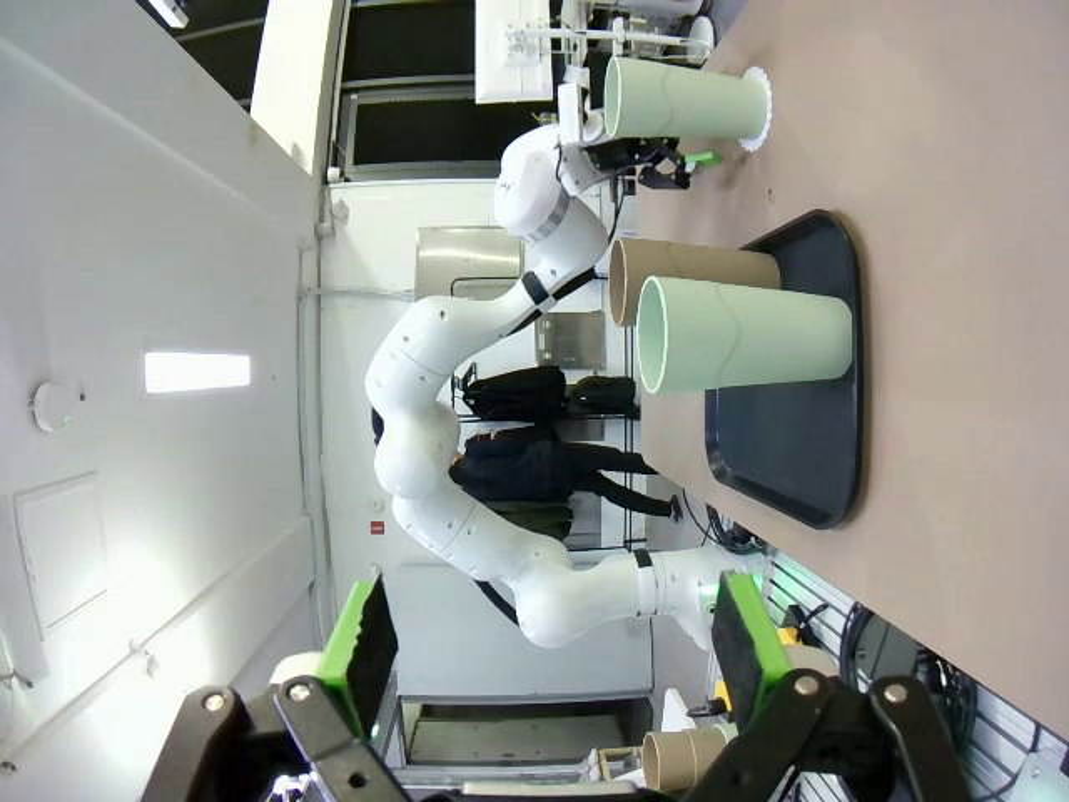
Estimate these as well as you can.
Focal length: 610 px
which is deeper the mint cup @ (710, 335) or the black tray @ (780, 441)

the black tray

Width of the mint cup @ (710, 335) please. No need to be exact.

7 centimeters

